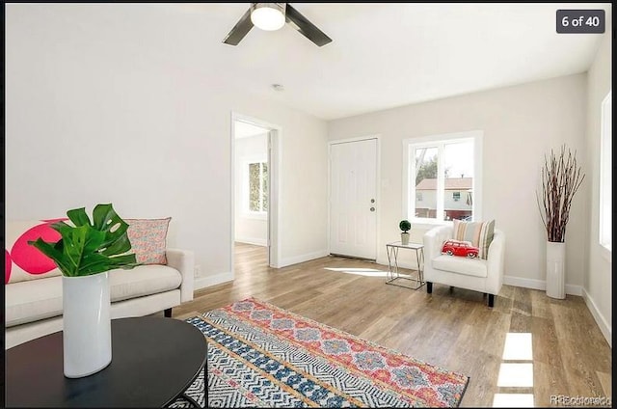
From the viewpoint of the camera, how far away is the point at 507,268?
11.2 feet

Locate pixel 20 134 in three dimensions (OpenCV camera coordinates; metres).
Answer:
(-2.17, -0.53, 2.21)

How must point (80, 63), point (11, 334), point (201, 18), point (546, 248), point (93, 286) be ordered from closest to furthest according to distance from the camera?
point (93, 286) → point (11, 334) → point (201, 18) → point (80, 63) → point (546, 248)

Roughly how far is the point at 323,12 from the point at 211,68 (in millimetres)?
1432

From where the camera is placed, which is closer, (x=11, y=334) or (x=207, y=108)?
(x=11, y=334)

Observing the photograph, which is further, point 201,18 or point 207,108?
point 207,108

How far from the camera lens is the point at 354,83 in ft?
11.0

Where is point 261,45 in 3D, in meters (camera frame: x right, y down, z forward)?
(-0.41, -1.38, 2.54)

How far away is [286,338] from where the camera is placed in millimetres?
2066

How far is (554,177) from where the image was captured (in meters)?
3.02

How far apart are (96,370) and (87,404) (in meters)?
0.24

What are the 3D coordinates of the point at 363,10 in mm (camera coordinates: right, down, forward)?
(380, -1331, 2006)

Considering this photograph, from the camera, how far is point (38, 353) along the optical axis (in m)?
1.16

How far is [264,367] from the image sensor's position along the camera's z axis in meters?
1.71

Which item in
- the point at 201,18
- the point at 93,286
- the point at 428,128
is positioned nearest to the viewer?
the point at 93,286

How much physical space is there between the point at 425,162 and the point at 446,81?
3.80 ft

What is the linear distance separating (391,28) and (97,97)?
2561 mm

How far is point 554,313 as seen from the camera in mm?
2523

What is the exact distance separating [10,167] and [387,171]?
4.07 m

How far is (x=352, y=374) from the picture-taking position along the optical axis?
1631mm

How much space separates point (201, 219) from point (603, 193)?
369cm

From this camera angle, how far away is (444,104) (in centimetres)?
385

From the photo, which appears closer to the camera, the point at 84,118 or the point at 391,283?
the point at 84,118
